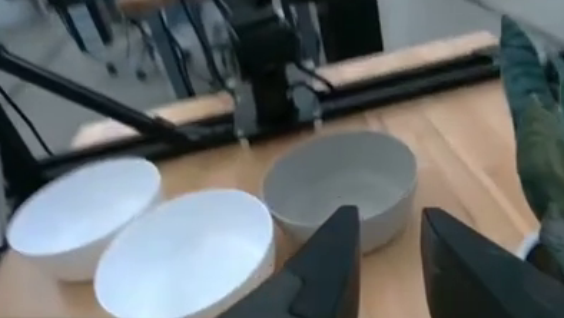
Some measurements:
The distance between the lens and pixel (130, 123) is 667 millimetres.
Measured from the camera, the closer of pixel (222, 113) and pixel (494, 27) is pixel (222, 113).
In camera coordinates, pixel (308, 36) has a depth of 2142 millimetres.
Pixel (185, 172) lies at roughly 654 millimetres from the camera.
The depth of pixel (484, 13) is 3000 millimetres.
